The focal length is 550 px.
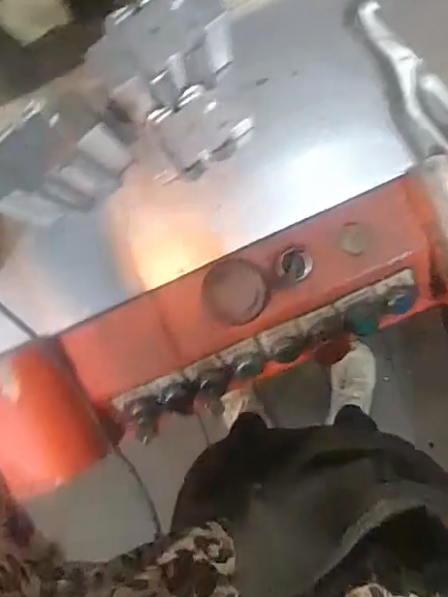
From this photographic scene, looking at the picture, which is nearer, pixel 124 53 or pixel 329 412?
pixel 124 53

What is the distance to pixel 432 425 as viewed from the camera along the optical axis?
1.340 m

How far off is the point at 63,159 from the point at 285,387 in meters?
0.972

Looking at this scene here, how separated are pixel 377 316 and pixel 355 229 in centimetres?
9.6

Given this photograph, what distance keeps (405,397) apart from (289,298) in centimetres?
96.5

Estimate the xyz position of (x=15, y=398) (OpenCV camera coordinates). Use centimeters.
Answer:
(-19.3, 9.3, 49.8)

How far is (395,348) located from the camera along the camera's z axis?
135.5 cm

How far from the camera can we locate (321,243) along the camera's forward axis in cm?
49.6

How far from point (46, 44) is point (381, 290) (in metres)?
0.377

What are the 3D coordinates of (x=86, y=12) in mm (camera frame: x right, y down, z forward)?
(-121, -253, 483)

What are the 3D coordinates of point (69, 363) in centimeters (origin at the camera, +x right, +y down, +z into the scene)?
(-14.6, 6.2, 51.4)

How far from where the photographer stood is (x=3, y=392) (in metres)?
0.497

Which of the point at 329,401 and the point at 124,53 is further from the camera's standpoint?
the point at 329,401

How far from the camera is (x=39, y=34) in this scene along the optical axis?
47.3cm

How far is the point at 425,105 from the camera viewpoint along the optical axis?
455mm

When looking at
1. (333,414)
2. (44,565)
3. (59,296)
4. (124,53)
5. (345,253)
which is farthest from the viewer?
(333,414)

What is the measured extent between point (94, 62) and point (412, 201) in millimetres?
293

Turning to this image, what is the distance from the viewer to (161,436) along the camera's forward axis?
1135 millimetres

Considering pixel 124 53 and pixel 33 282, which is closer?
pixel 124 53

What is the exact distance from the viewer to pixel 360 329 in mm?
548

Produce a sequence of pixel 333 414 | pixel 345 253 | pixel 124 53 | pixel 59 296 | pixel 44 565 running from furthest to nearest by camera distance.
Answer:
pixel 333 414, pixel 59 296, pixel 345 253, pixel 124 53, pixel 44 565

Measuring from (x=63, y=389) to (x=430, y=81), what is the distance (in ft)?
1.364

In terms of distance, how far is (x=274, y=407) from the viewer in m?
1.317
